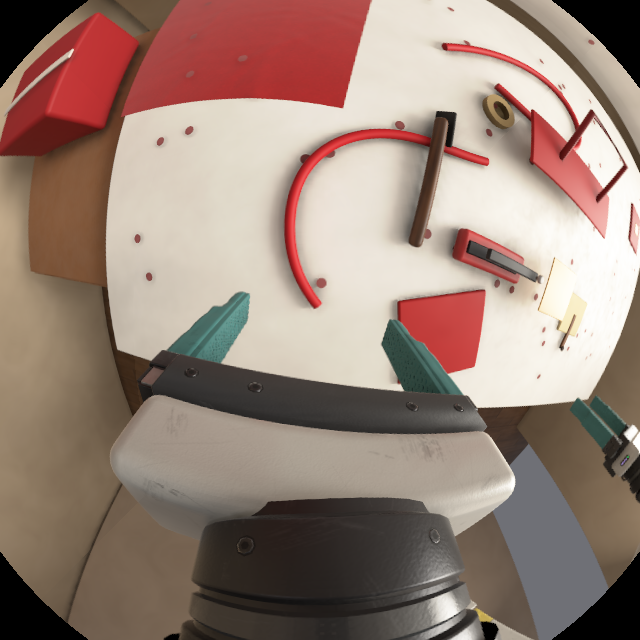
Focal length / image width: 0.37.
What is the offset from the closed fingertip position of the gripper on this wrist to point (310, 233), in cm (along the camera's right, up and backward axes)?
(-1.3, 12.5, -14.3)

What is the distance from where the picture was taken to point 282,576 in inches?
0.75

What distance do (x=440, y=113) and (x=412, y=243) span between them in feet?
0.771

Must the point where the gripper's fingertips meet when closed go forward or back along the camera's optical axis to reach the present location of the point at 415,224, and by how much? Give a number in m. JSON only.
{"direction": "forward", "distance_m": 0.120}

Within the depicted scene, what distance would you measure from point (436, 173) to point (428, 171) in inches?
0.47

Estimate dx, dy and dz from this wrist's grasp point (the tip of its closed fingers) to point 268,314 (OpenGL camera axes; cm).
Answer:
(-8.2, 0.9, -19.1)

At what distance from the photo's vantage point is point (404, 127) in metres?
0.259

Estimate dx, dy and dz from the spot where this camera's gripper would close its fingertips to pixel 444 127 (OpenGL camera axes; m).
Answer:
(0.183, 0.281, -0.047)

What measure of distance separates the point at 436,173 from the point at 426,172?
15 millimetres

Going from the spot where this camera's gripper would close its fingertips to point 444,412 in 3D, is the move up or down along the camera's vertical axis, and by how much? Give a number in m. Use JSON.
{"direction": "down", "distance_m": 0.032}

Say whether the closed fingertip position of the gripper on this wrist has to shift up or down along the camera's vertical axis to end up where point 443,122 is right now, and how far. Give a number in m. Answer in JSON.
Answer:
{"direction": "up", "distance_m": 0.289}

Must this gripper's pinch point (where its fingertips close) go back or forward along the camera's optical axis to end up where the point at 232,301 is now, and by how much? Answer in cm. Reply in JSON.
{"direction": "back", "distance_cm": 3.3}

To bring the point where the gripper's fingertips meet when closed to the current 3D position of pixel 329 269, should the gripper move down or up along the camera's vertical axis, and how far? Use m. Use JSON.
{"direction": "up", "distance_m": 0.075}

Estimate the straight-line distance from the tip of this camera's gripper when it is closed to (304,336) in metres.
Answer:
0.211

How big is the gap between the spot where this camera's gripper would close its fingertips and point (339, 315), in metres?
0.197

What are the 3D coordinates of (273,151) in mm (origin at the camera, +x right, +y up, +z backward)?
(-67, 243, -279)

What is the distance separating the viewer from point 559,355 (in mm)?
439

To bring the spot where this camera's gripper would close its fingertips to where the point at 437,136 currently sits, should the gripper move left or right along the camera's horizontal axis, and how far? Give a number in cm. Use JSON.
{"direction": "right", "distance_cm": 17.2}

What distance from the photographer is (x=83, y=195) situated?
30.0 cm

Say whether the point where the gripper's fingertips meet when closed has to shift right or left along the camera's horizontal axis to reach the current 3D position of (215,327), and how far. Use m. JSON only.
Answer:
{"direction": "left", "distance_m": 0.053}
